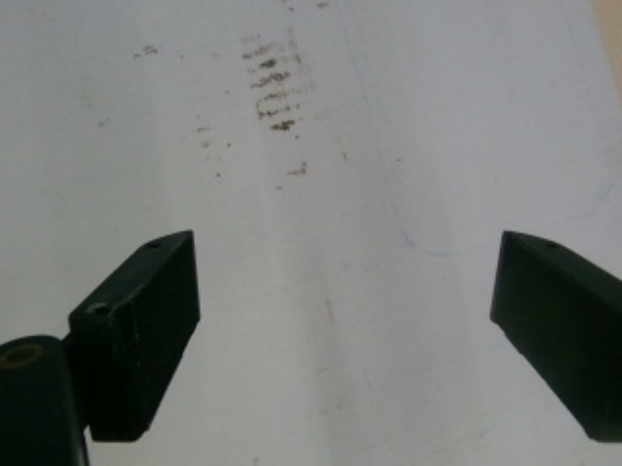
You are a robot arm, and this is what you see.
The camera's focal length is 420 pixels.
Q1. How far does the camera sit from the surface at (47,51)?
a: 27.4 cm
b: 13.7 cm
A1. a: 27.4 cm

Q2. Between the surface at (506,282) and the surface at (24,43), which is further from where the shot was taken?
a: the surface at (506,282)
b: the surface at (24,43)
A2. b: the surface at (24,43)

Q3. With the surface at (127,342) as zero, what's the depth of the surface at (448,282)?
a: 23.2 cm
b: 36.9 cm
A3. a: 23.2 cm

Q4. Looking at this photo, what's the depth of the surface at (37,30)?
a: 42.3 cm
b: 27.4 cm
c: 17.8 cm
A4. b: 27.4 cm

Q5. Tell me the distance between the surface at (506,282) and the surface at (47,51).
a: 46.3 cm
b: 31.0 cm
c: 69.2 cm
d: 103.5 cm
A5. b: 31.0 cm

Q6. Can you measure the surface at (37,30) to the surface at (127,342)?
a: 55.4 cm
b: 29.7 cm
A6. b: 29.7 cm

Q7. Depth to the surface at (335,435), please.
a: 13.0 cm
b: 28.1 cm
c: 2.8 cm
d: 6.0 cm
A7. b: 28.1 cm

